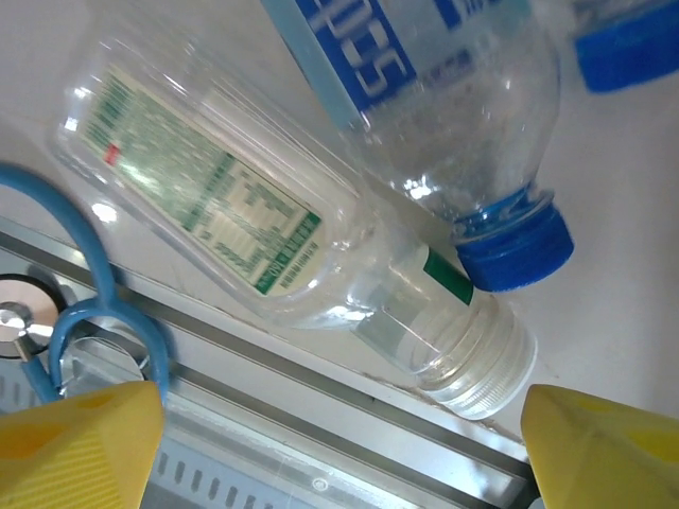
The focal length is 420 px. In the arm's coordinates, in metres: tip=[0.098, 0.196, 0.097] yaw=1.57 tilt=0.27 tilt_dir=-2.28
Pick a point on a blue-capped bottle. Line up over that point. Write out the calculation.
Blue-capped bottle: pixel (446, 106)
Spot straight below the gripper: (369, 324)
Offset right in the image ≈ 0.019 m
Offset up in the image ≈ 0.065 m
Image right, in the arm's axes = (cos(yaw), sin(yaw)) = (cos(1.57), sin(1.57)) = (0.001, 1.000)
Image up, in the arm's axes = (-sin(yaw), cos(yaw)) = (-1.000, 0.001)
Move = offset right × image right + offset up × image up = 0.019 × (0.001, 1.000) + 0.065 × (-1.000, 0.001) = (-0.065, 0.019) m
New position = tip + move = (0.098, 0.196) + (-0.065, 0.019) = (0.033, 0.215) m
Distance to move = √((-0.065)² + 0.019²) = 0.068 m
Already lined up (within 0.02 m)? 0.068 ≥ 0.02, so no
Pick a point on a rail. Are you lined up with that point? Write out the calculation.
Rail: pixel (319, 425)
Spot straight below the gripper: (369, 324)
Offset right in the image ≈ -0.028 m
Offset up in the image ≈ -0.079 m
Image right, in the arm's axes = (cos(yaw), sin(yaw)) = (cos(1.57), sin(1.57)) = (0.001, 1.000)
Image up, in the arm's axes = (-sin(yaw), cos(yaw)) = (-1.000, 0.001)
Move = offset right × image right + offset up × image up = -0.028 × (0.001, 1.000) + (-0.079) × (-1.000, 0.001) = (0.079, -0.028) m
New position = tip + move = (0.098, 0.196) + (0.079, -0.028) = (0.177, 0.168) m
Distance to move = √(0.079² + (-0.028)²) = 0.084 m
Lined up (within 0.02 m)? 0.084 ≥ 0.02, so no
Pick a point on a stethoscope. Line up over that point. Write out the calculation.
Stethoscope: pixel (64, 308)
Spot straight below the gripper: (369, 324)
Offset right in the image ≈ -0.167 m
Offset up in the image ≈ -0.031 m (measured parallel to the ground, though from here the point appears above the landing spot)
Image right, in the arm's axes = (cos(yaw), sin(yaw)) = (cos(1.57), sin(1.57)) = (0.001, 1.000)
Image up, in the arm's axes = (-sin(yaw), cos(yaw)) = (-1.000, 0.001)
Move = offset right × image right + offset up × image up = -0.167 × (0.001, 1.000) + (-0.031) × (-1.000, 0.001) = (0.031, -0.167) m
New position = tip + move = (0.098, 0.196) + (0.031, -0.167) = (0.129, 0.029) m
Distance to move = √(0.031² + (-0.167)²) = 0.170 m
Already lined up (within 0.02 m)? 0.170 ≥ 0.02, so no
